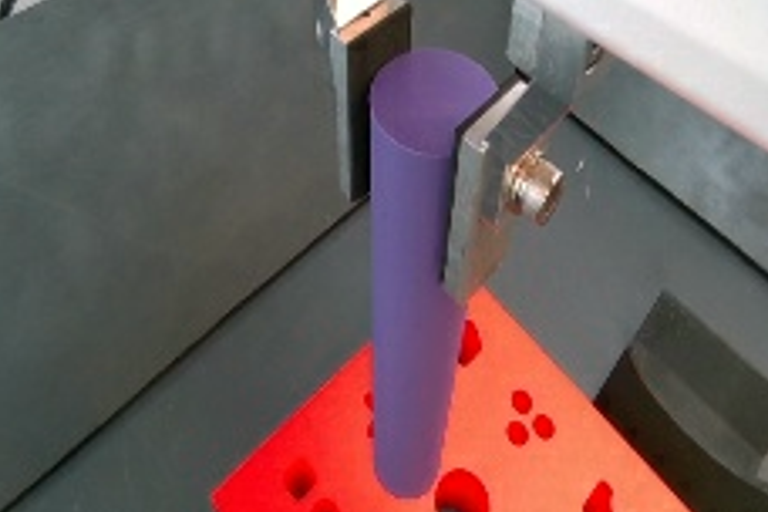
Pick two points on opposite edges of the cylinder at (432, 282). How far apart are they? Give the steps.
True span: about 15.3 cm
Edge pixels: (432, 52), (432, 483)
Span in pixels = 483 - 52 = 431 px
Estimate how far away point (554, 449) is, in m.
0.36
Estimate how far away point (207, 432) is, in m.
0.40
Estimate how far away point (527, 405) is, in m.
0.38
